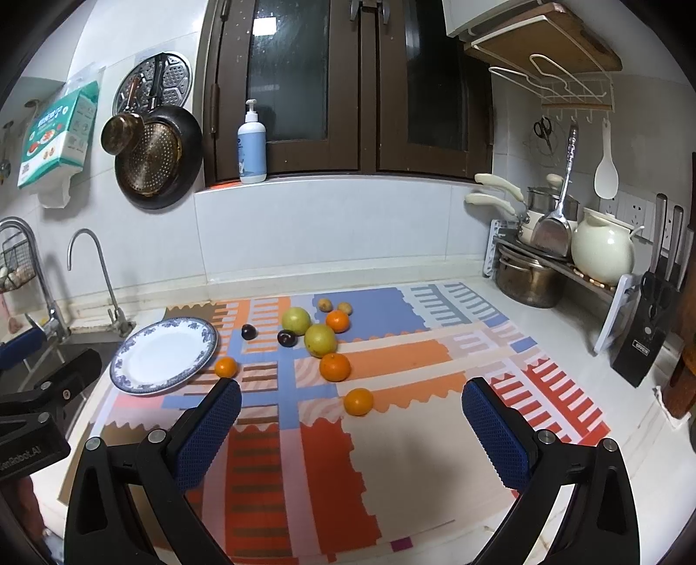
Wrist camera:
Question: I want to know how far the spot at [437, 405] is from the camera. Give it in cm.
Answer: ~30.5 cm

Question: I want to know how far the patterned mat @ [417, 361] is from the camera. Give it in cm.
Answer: ~38.3 cm

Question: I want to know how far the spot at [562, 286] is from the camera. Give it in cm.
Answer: ~50.2 cm

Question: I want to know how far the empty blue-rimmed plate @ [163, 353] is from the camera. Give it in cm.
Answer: ~37.0 cm

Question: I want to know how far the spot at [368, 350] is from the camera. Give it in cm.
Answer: ~40.8 cm

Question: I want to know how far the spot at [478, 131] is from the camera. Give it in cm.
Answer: ~57.4 cm

